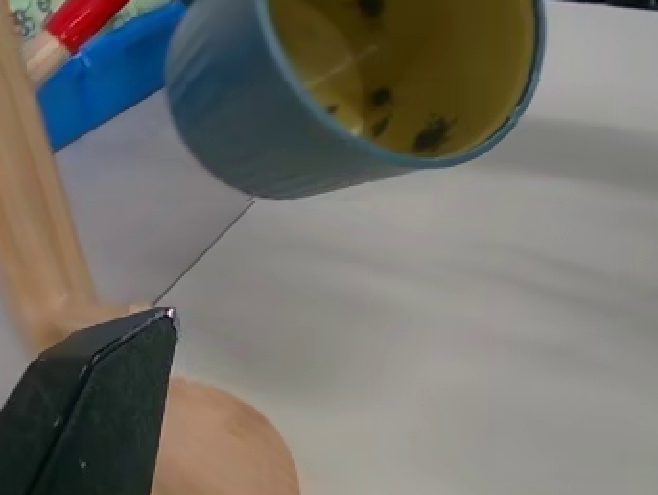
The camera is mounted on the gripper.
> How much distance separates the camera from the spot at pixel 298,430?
12.9 inches, roughly.
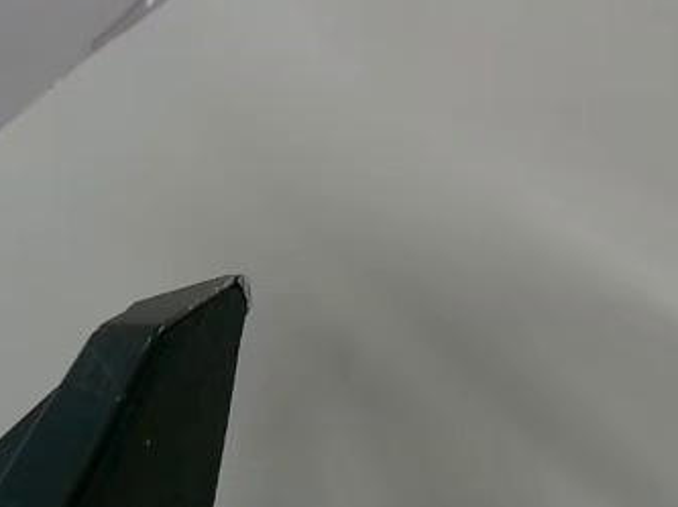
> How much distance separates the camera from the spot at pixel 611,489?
5.7 inches, roughly.
